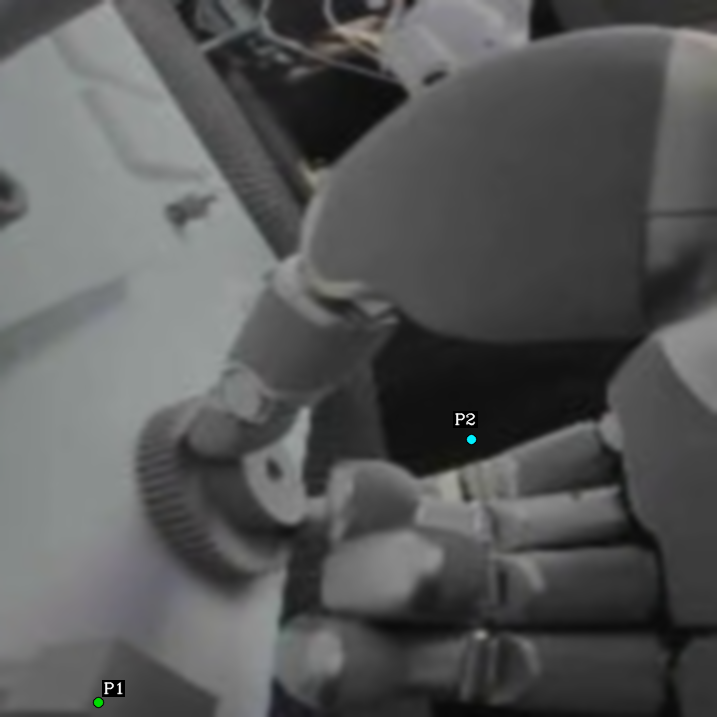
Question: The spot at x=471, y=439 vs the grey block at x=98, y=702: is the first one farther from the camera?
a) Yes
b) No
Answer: a

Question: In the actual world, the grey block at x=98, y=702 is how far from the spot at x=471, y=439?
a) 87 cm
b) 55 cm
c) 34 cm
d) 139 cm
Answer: a

